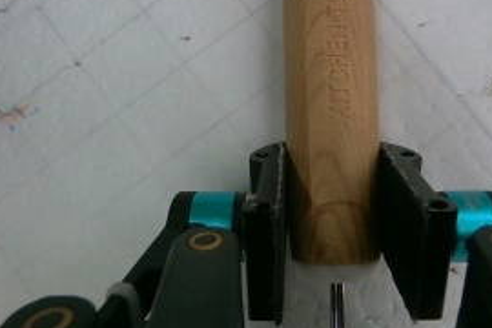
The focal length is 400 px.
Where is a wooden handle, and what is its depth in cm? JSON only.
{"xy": [330, 88], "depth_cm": 9.6}
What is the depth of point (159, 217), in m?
0.11
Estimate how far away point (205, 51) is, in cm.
11.2
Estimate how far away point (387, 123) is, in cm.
11.0
